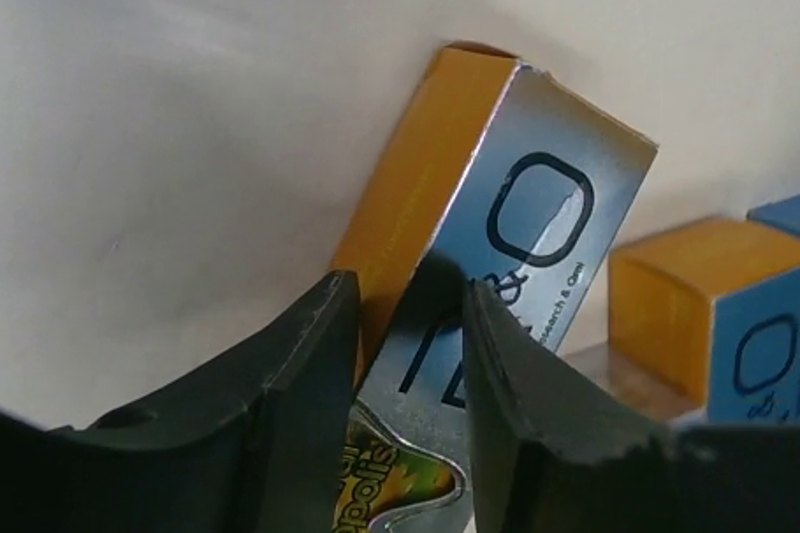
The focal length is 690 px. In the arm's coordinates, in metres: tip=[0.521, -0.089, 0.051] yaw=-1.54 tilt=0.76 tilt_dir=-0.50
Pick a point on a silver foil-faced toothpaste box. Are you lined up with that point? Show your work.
Silver foil-faced toothpaste box: at (501, 183)
Going straight down, the gripper lands at: (407, 293)
Offset right in the image ≈ 0.019 m
Offset up in the image ≈ 0.024 m
Image right, in the arm's axes = (cos(yaw), sin(yaw)) = (cos(-1.54), sin(-1.54)) = (0.031, -1.000)
Image up, in the arm's axes = (-sin(yaw), cos(yaw)) = (1.000, 0.031)
Move = offset right · image right + offset up · image up = 0.019 · (0.031, -1.000) + 0.024 · (1.000, 0.031) = (0.025, -0.018) m
Goal = tip + move = (0.521, -0.089) + (0.025, -0.018) = (0.546, -0.107) m
Length of the move = √(0.025² + (-0.018)²) = 0.031 m
Lined up (within 0.02 m)? 0.031 ≥ 0.02, so no
